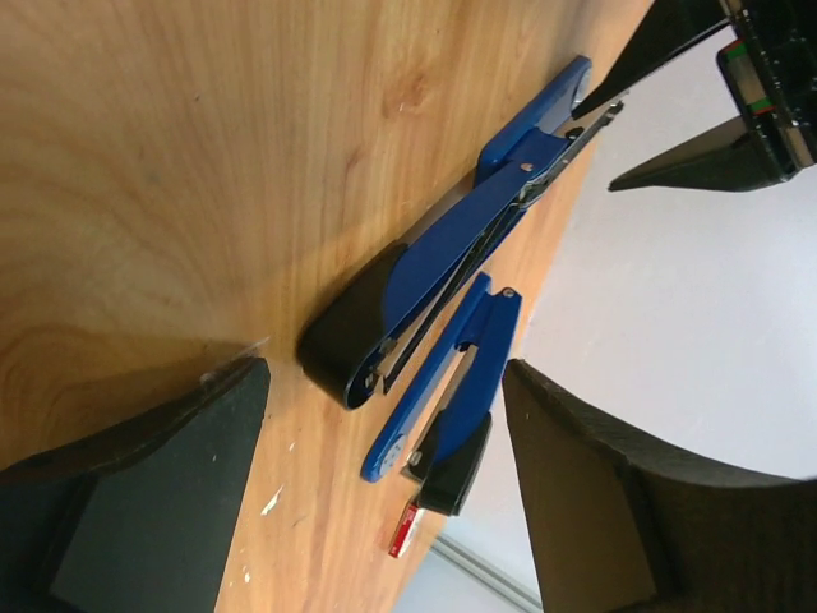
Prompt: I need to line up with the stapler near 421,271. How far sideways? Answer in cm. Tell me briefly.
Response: Maybe 1.3 cm to the right.

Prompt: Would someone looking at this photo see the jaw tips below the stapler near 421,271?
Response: Yes.

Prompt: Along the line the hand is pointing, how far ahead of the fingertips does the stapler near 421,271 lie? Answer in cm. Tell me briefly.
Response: Something like 4.8 cm.

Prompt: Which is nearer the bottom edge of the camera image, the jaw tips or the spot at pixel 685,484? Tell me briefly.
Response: The spot at pixel 685,484 is closer to the bottom edge than the jaw tips.

